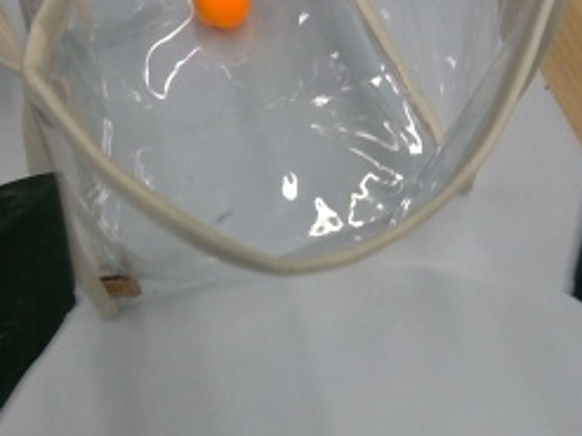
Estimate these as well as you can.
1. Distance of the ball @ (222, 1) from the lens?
Roughly 14.0 in
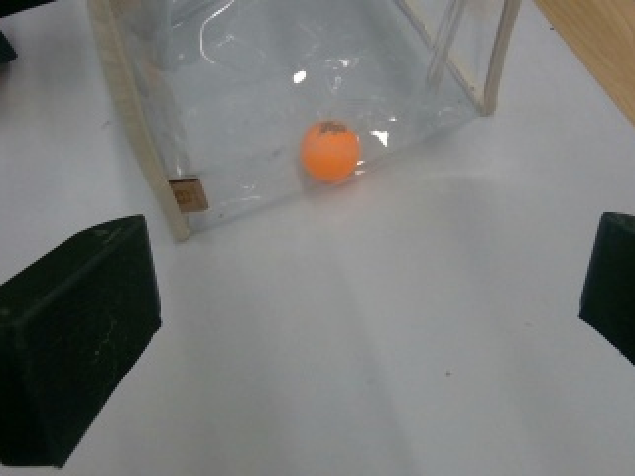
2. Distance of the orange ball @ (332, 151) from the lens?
Roughly 11.0 in
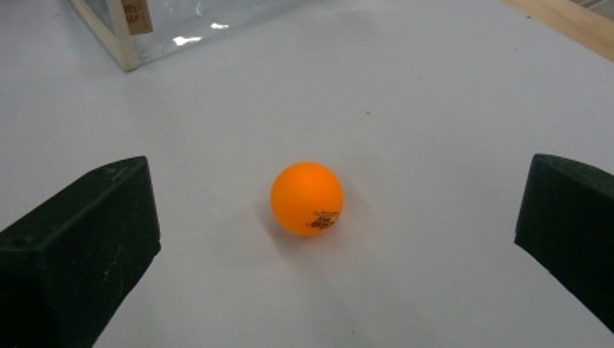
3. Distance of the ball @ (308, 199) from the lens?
Roughly 7.3 in
